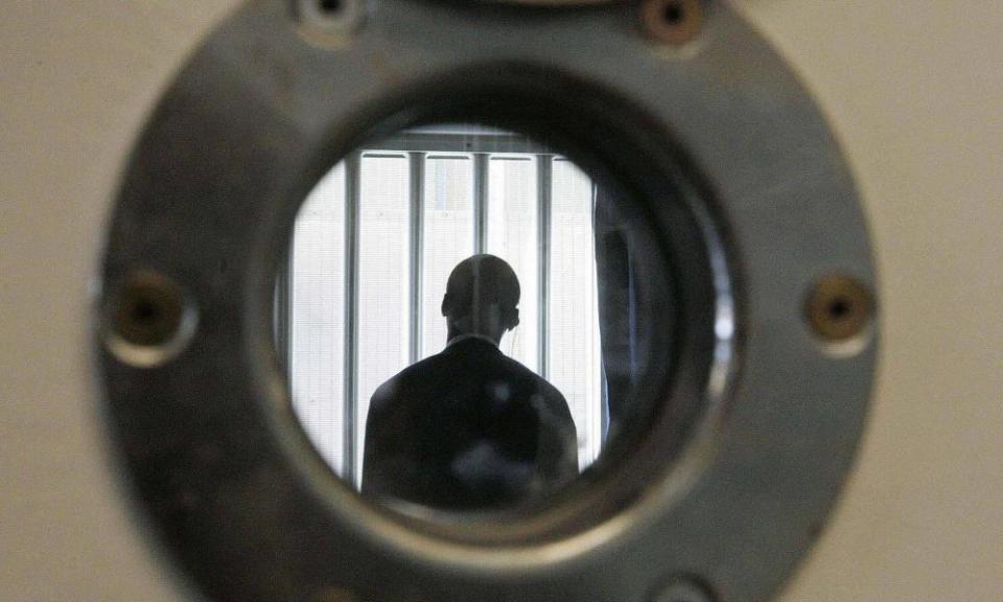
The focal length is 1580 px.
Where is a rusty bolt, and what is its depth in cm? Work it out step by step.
Pixel: (839, 307)
Opposite edges: (811, 326), (868, 288)
Apparent span = √((868 − 811)² + (326 − 288)²) = 69 px
Physical span ≈ 1.0 cm
Depth = focal length × physical span ÷ apparent span = 1580 × 1.0 ÷ 69 = 22.9 cm
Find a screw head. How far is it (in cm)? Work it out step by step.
Pixel: (147, 319)
Opposite edges: (132, 364), (163, 275)
Apparent span = √((163 − 132)² + (364 − 275)²) = 94 px
Physical span ≈ 1.3 cm
Depth = focal length × physical span ÷ apparent span = 1580 × 1.3 ÷ 94 = 21.9 cm
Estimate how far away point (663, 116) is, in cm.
23.1
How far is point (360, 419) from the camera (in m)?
0.256
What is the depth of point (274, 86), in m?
0.218
